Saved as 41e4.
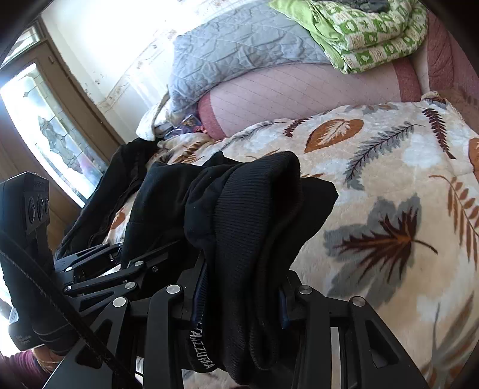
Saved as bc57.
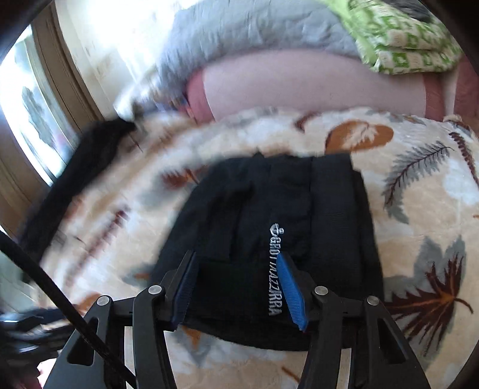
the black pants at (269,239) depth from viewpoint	13.2cm
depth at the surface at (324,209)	12.9cm
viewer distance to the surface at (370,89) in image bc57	28.0cm
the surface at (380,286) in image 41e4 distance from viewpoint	13.7cm
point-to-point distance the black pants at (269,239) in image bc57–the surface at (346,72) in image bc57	42.8cm
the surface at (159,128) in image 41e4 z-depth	72.0cm
